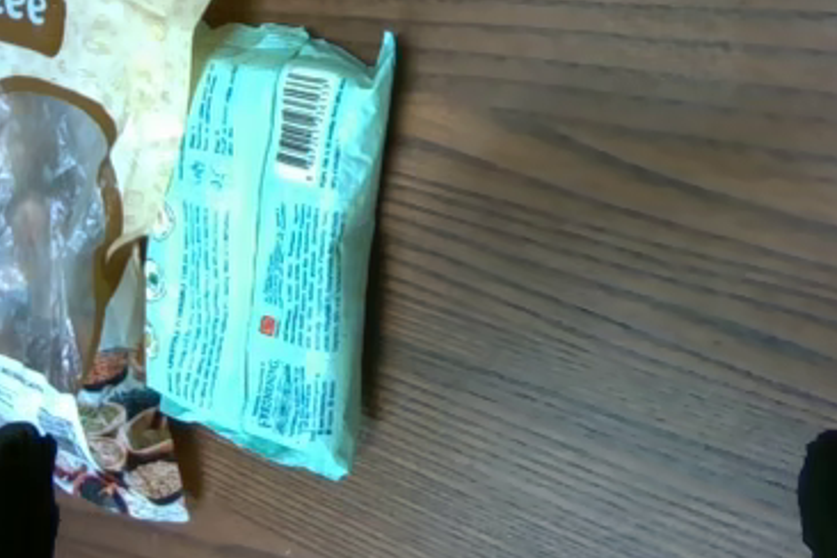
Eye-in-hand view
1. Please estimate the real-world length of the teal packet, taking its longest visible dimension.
About 12.2 cm
